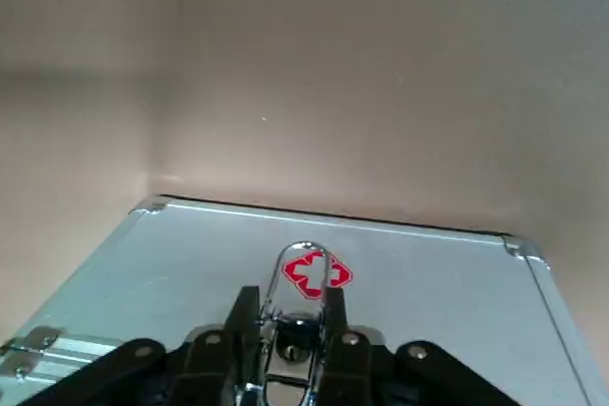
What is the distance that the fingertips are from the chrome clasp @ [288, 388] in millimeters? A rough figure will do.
30 millimeters.

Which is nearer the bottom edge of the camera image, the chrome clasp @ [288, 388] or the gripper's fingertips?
The chrome clasp @ [288, 388].

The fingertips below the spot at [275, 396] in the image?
No.

